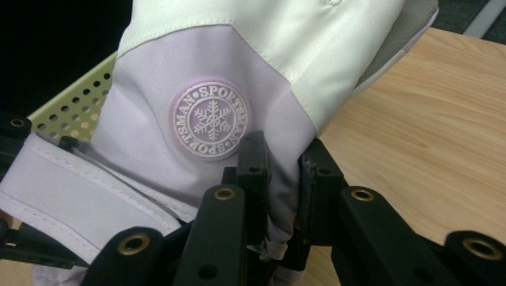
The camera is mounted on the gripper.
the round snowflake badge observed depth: 8.8 cm.
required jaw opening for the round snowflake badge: 2.6 cm.
